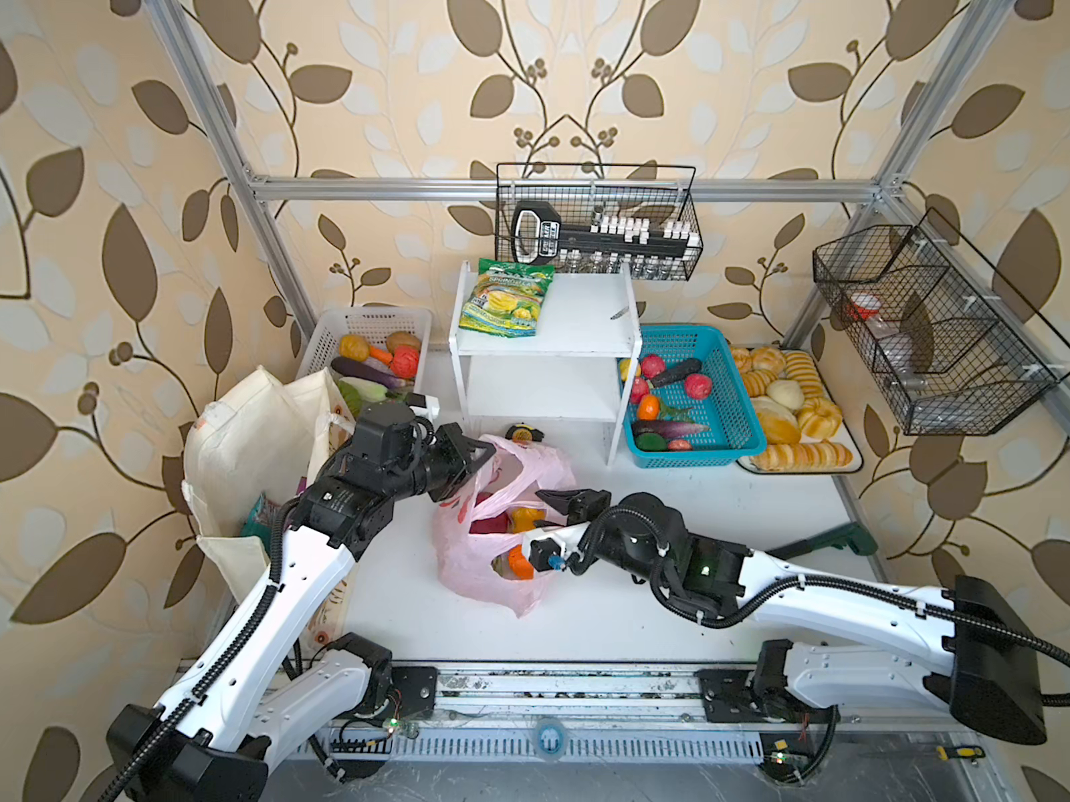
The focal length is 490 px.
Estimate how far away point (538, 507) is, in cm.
72.5
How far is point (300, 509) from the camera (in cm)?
50.3
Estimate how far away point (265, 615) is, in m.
0.433
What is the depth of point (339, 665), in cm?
61.9
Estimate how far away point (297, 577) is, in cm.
46.0
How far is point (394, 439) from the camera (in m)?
0.546
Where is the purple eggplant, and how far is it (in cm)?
(346, 367), 113.6 cm
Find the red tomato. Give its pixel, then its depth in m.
(405, 360), 1.091 m
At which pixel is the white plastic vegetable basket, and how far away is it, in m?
(321, 350), 1.115 m
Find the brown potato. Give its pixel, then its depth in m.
(351, 348), 1.139 m
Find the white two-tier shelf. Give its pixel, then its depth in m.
(565, 373), 0.962 m
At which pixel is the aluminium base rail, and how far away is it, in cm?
(479, 713), 73.9 cm
